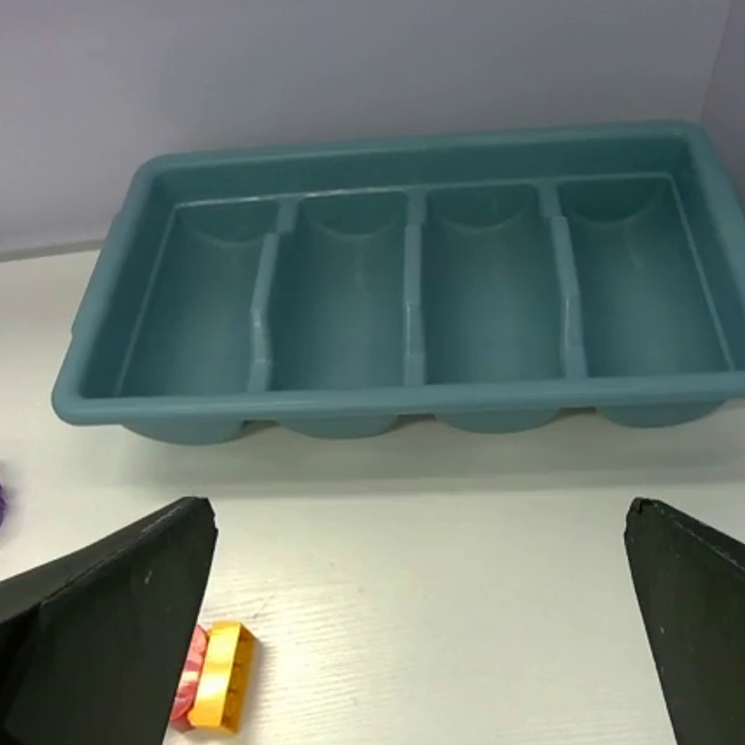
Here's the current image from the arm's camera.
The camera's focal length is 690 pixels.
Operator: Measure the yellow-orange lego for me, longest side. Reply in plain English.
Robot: Tip to tip, the yellow-orange lego measures about 6.2 cm.
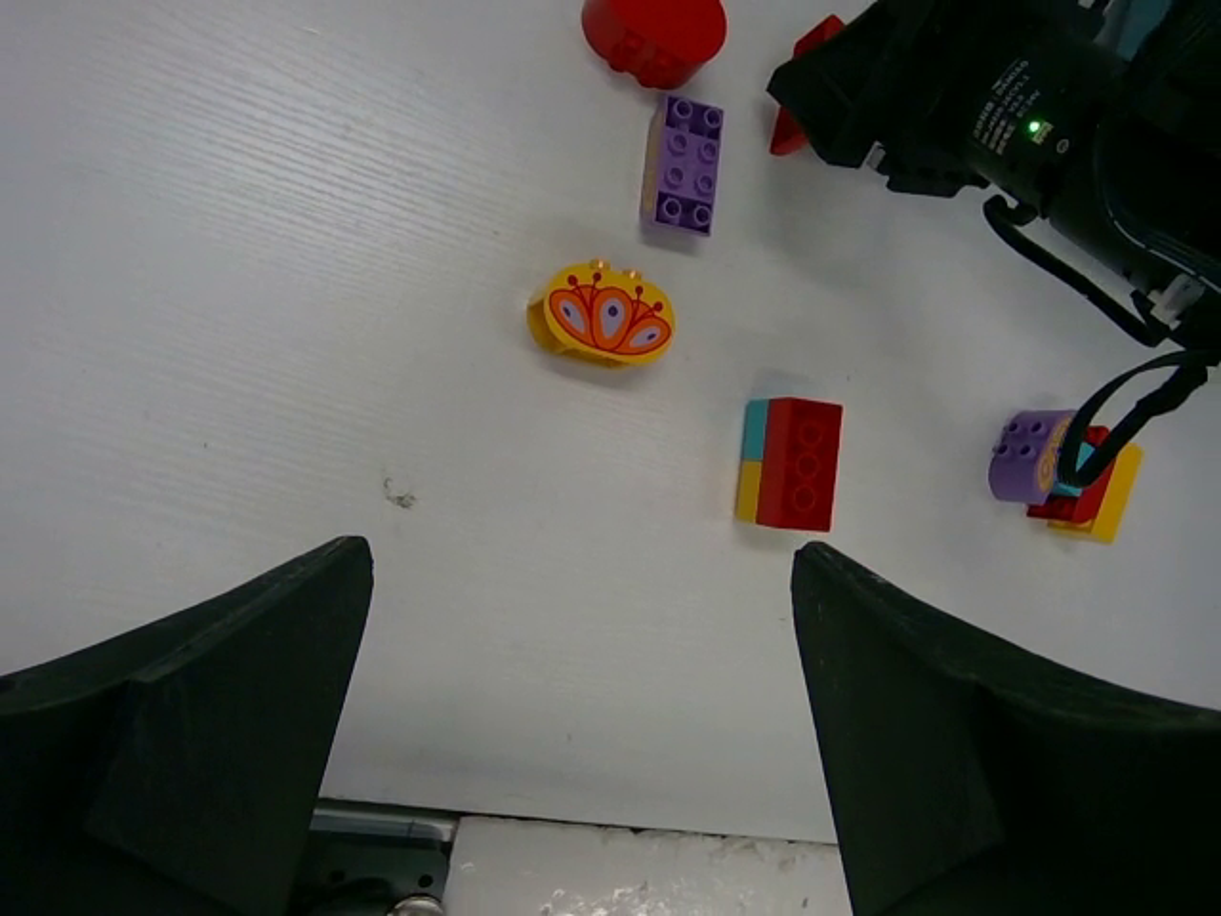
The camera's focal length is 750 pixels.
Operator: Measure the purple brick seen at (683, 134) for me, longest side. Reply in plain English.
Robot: Tip to tip, the purple brick seen at (683, 134) measures about 6.1 cm.
